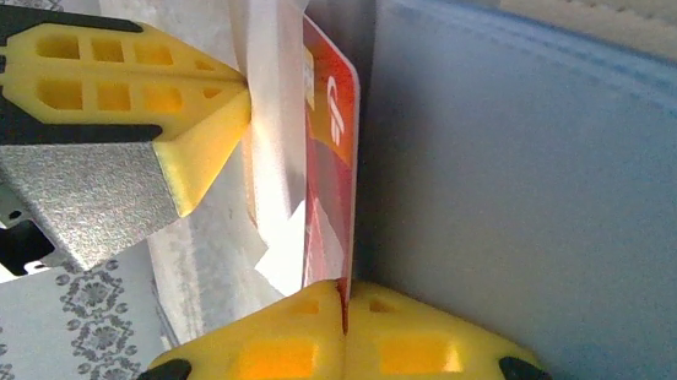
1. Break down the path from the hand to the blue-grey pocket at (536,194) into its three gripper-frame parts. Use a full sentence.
To land the fingertips on the blue-grey pocket at (536,194), translate the gripper 2.7 cm right, 3.4 cm up and 1.2 cm back.
